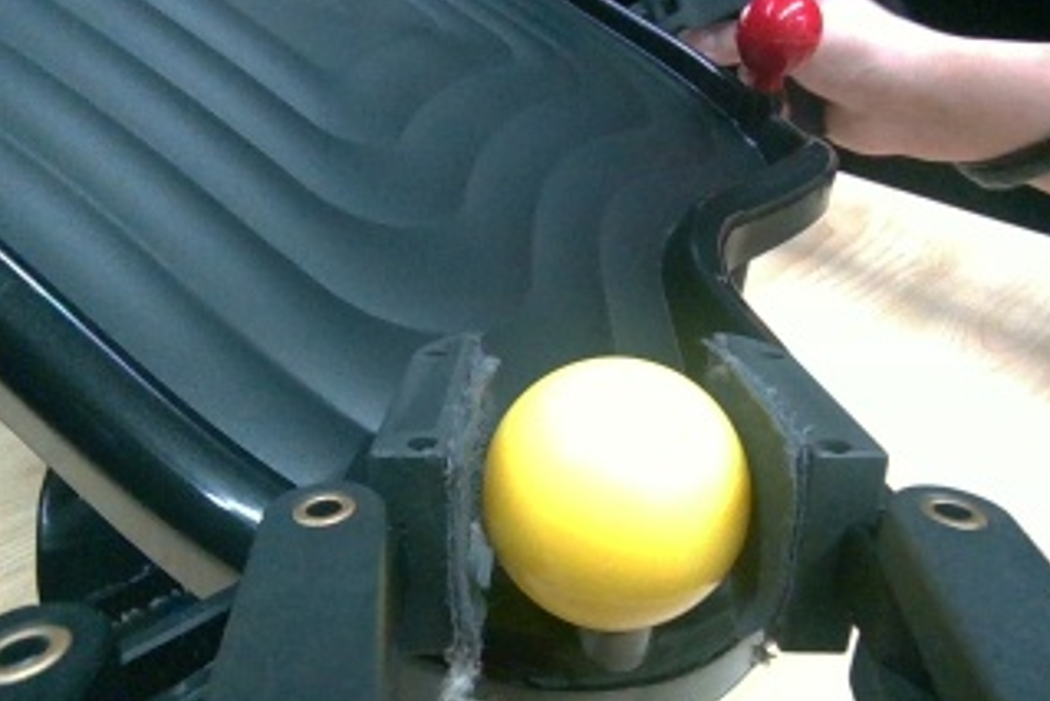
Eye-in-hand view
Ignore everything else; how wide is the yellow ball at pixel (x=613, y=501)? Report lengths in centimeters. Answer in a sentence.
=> The yellow ball at pixel (x=613, y=501) has a width of 3.1 cm.
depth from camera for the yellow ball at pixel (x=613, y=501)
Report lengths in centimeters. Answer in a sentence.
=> The yellow ball at pixel (x=613, y=501) appears at a camera distance of 7.8 cm.
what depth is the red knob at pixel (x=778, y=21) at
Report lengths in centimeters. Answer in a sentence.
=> The red knob at pixel (x=778, y=21) appears at a camera distance of 26.7 cm.
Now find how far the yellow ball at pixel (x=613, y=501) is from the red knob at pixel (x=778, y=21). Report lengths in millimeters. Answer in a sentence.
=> The yellow ball at pixel (x=613, y=501) lies at a distance from the red knob at pixel (x=778, y=21) of about 253 mm.
